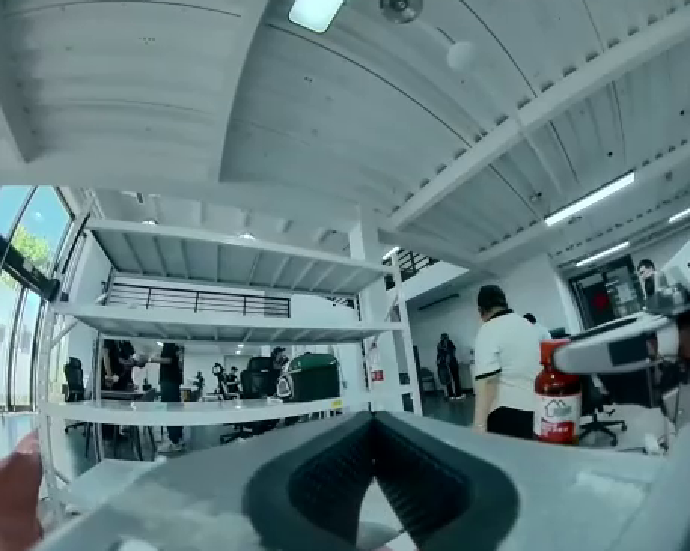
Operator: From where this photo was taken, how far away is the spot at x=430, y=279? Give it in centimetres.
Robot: 416.9
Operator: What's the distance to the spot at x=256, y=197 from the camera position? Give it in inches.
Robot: 74.6
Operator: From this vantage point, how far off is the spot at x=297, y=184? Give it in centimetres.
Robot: 210.5
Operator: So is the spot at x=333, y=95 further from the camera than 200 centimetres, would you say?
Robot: No.
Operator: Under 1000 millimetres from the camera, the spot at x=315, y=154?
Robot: No.
